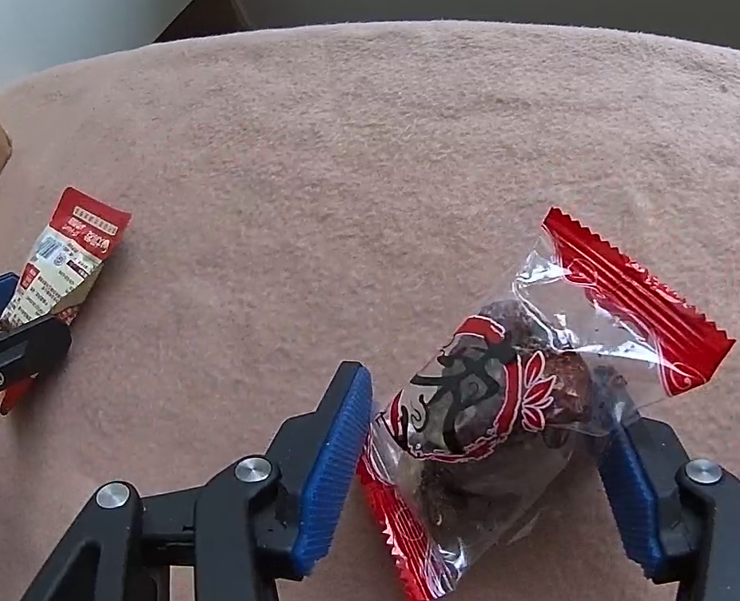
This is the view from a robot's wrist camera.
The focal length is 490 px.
(1) Camera distance of the spot at pixel 614,35?
[A] 31.0 cm [B] 16.4 cm
Solution: [B]
(2) Compute the depth of the spot at pixel 612,430 in camera coordinates.
[A] 1.7 cm [B] 3.8 cm [C] 8.4 cm [D] 18.4 cm
Solution: [C]
(3) Range to the spot at pixel 188,257?
[A] 3.6 cm [B] 17.4 cm [C] 38.2 cm [D] 7.9 cm
Solution: [B]
(4) How far is it from the spot at pixel 188,257 over to the spot at pixel 612,430?
[A] 15.0 cm [B] 10.2 cm
Solution: [A]
(5) Does the camera see the spot at pixel 376,595 at a greater distance than the spot at pixel 690,523?
[A] No [B] Yes
Solution: [B]
(6) Give me the range from the camera to the spot at pixel 423,274.
[A] 21.4 cm [B] 14.3 cm
Solution: [B]
